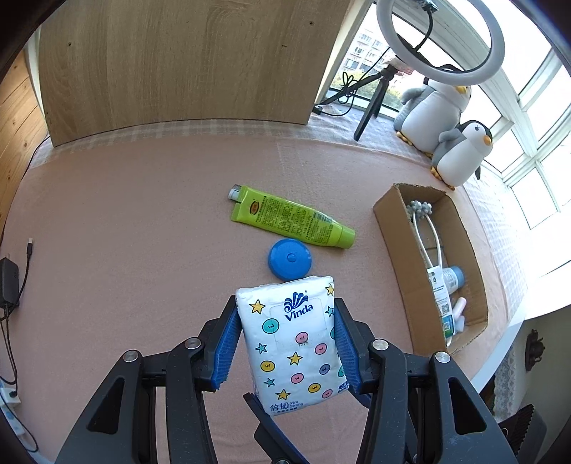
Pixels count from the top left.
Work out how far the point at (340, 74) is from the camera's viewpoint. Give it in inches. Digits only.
15.3
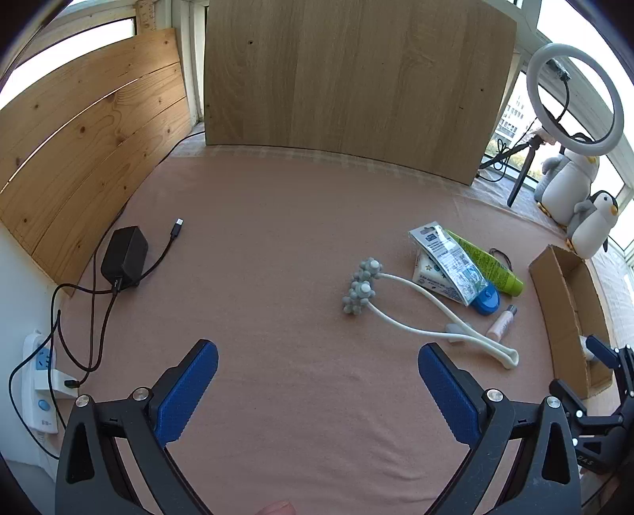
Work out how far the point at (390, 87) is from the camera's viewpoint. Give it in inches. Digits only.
12.3
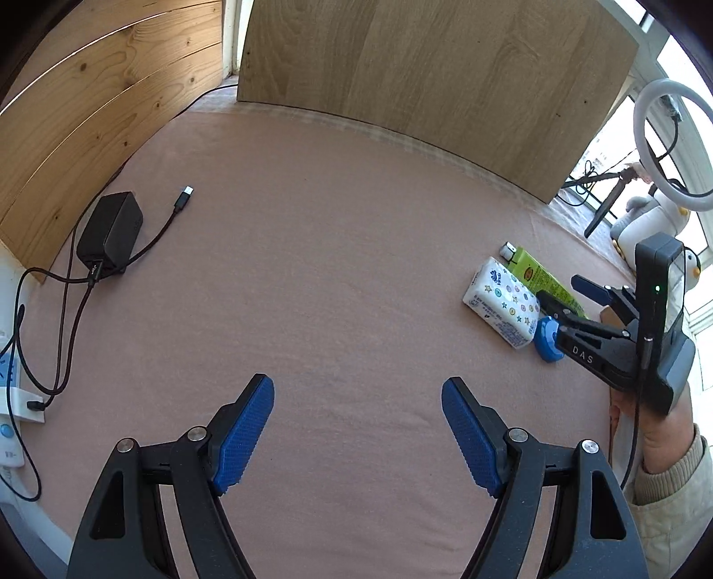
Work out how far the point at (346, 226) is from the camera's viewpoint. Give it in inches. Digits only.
9.5
